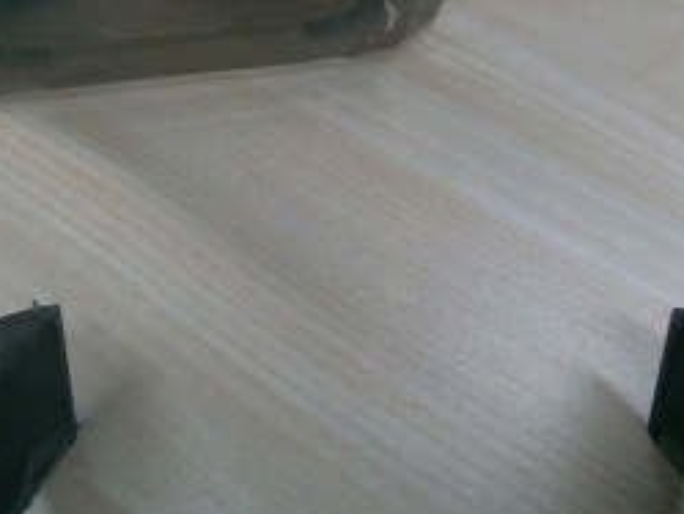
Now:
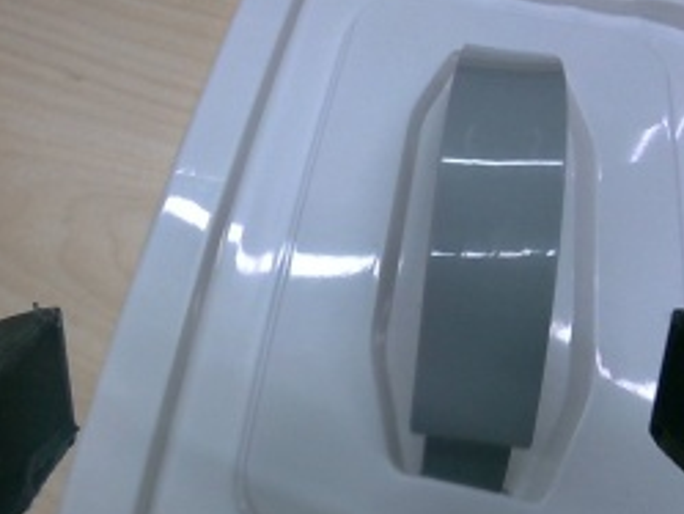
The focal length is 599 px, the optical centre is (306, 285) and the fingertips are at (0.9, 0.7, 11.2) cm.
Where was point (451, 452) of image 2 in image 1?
out of view
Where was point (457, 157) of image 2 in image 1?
out of view
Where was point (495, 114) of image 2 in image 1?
out of view
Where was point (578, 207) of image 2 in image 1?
out of view
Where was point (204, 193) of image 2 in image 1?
out of view
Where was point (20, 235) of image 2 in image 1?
[676, 81]
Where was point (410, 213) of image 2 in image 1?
out of view
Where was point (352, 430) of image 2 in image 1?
out of view
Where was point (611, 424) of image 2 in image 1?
out of view
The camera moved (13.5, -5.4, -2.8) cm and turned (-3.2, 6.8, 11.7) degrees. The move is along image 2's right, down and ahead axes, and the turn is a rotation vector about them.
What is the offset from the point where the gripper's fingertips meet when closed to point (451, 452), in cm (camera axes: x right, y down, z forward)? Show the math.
In image 1: out of view, so can't triangulate
Depth by eye ≈ 13.2 cm
Right of the camera = (x - centre x) · depth / focal length = (451 - 306) · 13.2 / 599 = 3.2 cm
Down from the camera = (y - centre y) · depth / focal length = (452 - 285) · 13.2 / 599 = 3.7 cm
Offset = (right, down, depth) - fingertips = (3.2, 3.7, 13.2) - (0.9, 0.7, 11.2) = (2.3, 3.0, 2.0) cm
Would the fingertips close on that exact spot? no
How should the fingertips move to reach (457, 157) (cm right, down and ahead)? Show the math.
In image 1: out of view, so can't triangulate
Depth by eye ≈ 11.2 cm
Right of the camera = (x - centre x) · depth / focal length = (457 - 306) · 11.2 / 599 = 2.8 cm
Down from the camera = (y - centre y) · depth / focal length = (157 - 285) · 11.2 / 599 = -2.4 cm
Offset = (right, down, depth) - fingertips = (2.8, -2.4, 11.2) - (0.9, 0.7, 11.2) = (1.9, -3.1, 0.0) cm
Would the fingertips close on that exact spot? no
